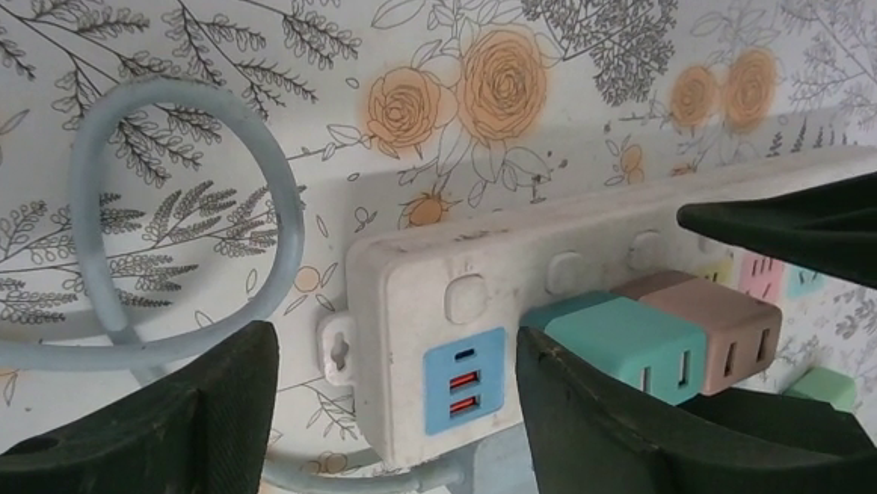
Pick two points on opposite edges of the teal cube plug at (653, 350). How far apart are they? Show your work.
Real span ≈ 4.5 cm
Opposite edges: (571, 312), (703, 374)
Span in the image = √((703 - 571)² + (374 - 312)²) = 146 px
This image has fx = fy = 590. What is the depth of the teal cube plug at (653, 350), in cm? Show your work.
Distance from the camera = focal length × real span / span in the image = 590 × 4.5 / 146 = 18.2 cm
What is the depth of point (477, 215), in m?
0.23
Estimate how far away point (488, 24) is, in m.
0.20
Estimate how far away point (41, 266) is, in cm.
16.0
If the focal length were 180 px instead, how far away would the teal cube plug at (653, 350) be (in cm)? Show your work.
Distance from the camera = focal length × real span / span in the image = 180 × 4.5 / 146 = 5.5 cm
